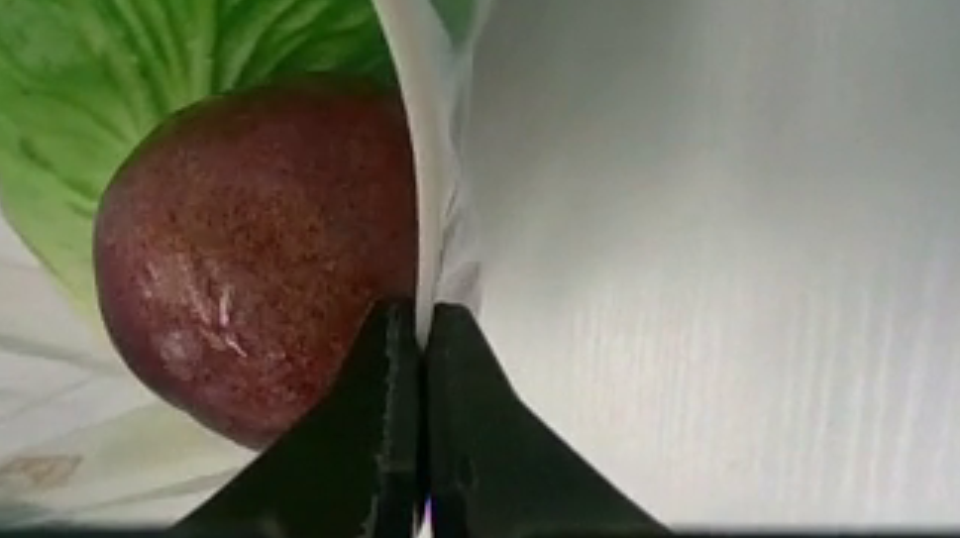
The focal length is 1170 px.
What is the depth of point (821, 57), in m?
0.272
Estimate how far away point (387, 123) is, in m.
0.167
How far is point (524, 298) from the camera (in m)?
0.319
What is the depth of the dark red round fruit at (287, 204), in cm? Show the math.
Actual span ≈ 5.4 cm
Edge pixels: (141, 376), (386, 89)
Apparent span = √((386 - 141)² + (376 - 89)²) = 377 px
Distance from the camera = focal length · actual span / apparent span = 1170 · 5.4 / 377 = 16.8 cm
